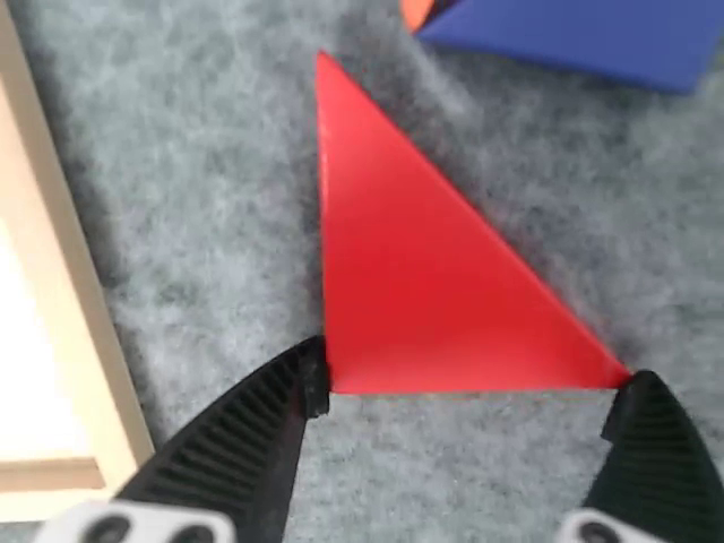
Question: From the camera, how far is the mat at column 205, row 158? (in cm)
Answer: Approximately 10.3 cm.

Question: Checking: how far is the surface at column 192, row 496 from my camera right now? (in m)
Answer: Approximately 0.079 m.

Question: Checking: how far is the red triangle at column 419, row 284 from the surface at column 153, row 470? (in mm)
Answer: Approximately 56 mm.

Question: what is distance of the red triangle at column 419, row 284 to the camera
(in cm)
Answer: Approximately 10.0 cm.

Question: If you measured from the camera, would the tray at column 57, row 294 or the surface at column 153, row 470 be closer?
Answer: The surface at column 153, row 470.

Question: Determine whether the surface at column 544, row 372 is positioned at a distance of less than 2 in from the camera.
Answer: No.

